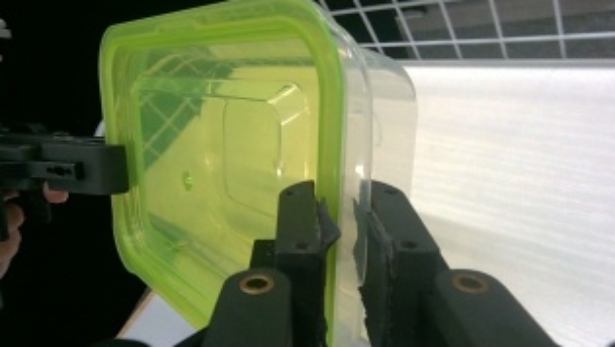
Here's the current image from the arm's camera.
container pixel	[221, 145]
